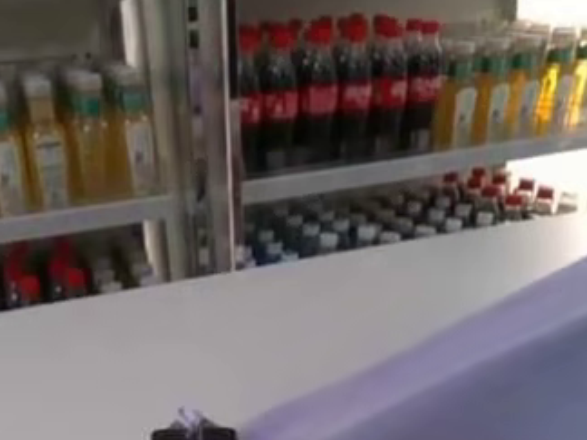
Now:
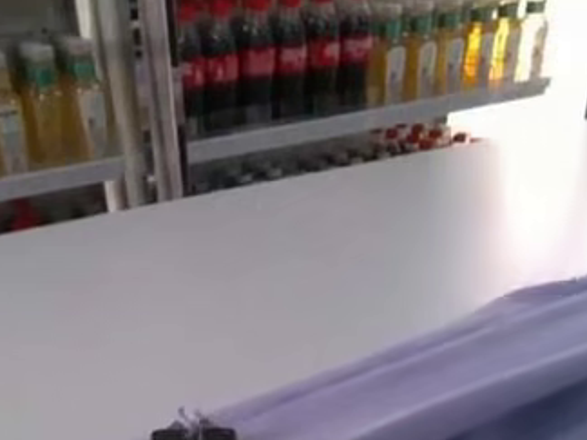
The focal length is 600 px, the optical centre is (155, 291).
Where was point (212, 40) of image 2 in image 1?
[272, 74]
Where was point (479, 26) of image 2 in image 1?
[556, 67]
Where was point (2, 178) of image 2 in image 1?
[40, 213]
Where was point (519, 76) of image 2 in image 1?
out of view
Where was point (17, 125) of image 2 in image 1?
[58, 158]
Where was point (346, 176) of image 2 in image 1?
[453, 246]
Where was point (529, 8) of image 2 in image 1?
out of view
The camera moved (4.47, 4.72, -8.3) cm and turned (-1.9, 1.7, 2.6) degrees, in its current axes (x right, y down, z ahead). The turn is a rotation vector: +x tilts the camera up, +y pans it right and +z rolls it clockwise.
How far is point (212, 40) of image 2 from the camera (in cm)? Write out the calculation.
Match in image 1: (272, 74)
Lens distortion: small
Without the rotation = (272, 74) rotated by (1.9, -1.7, -2.6) degrees = (245, 48)
Disparity in x = 245 - 212 = 33 px
Pixels from centre = 245 - 155 = 90 px
Depth = (focal length * move right - pixels from centre * move ahead) / disparity = (600 * 4.47 - 90 * (-8.3)) / 33 = (2682 - (-747)) / 33 = 3429 / 33 = 103.9 cm
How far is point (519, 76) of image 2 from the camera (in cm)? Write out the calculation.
Match in image 1: out of view, so can't triangulate
Depth ~ 127.9 cm
